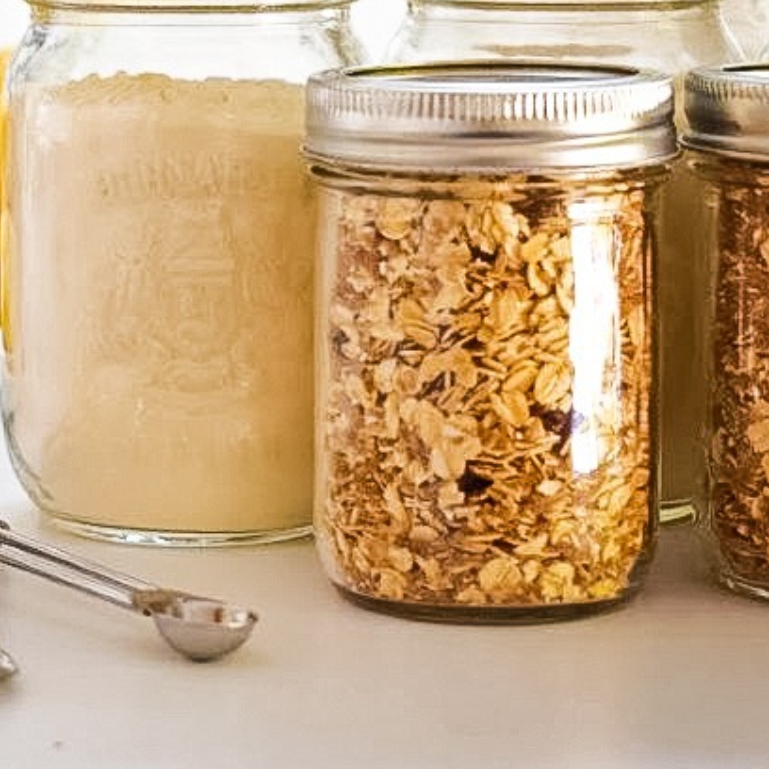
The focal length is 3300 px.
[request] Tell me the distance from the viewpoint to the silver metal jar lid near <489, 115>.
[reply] About 618 millimeters.
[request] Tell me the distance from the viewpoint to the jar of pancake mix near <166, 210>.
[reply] About 676 millimeters.
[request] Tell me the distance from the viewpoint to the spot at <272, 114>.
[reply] About 683 millimeters.
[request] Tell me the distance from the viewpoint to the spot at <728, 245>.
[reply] About 648 millimeters.
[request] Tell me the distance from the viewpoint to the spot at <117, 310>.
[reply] About 681 millimeters.
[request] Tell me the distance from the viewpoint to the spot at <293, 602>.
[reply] About 654 millimeters.
